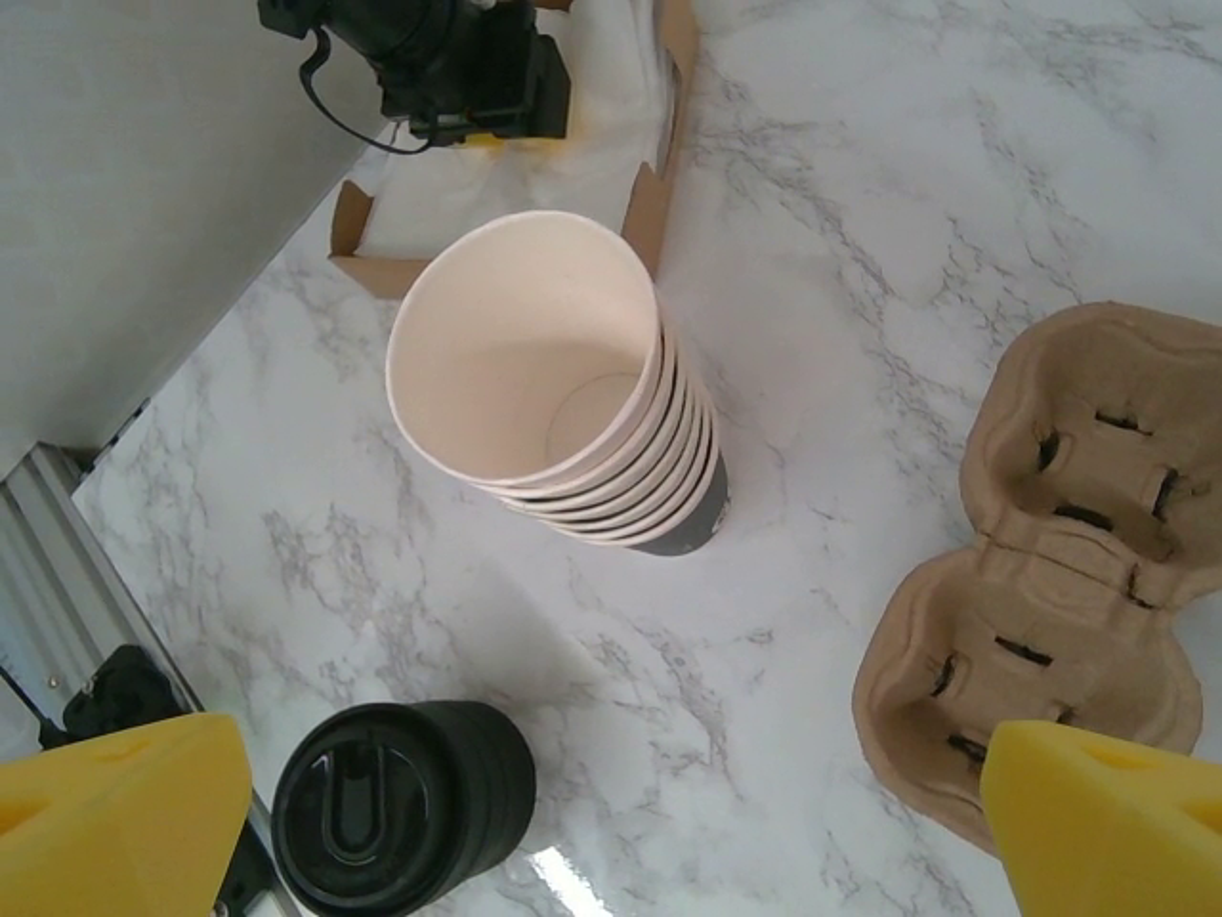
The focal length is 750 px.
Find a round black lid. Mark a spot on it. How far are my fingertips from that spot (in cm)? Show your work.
Where the fingertips would meet: pixel (615, 754), depth ≈ 9.3 cm
Round black lid: pixel (367, 793), depth ≈ 31.2 cm
Forward = object depth − fingertip depth = 31.2 − 9.3 = 21.9 cm
Right of the fingertips ≈ -10.2 cm
Down from the fingertips ≈ 10.1 cm
Straight-line distance = √(forward² + right² + down²) = √(21.9² + (-10.2)² + 10.1²) = 26.2 cm
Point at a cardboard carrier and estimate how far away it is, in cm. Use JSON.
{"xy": [388, 277], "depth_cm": 49.1}
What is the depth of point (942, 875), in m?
0.330
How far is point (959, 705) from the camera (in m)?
0.315
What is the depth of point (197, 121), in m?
0.537
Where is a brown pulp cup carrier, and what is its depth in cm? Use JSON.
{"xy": [1093, 463], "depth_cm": 32.3}
